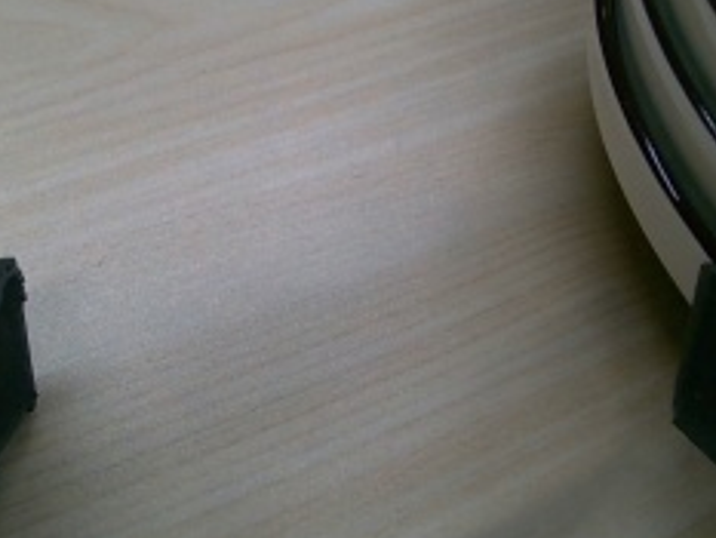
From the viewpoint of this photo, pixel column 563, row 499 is 11.3 centimetres away.
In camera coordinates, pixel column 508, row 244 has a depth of 13.5 centimetres.
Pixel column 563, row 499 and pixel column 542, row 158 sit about 7.1 centimetres from each other.
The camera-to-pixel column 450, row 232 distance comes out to 13.2 centimetres.
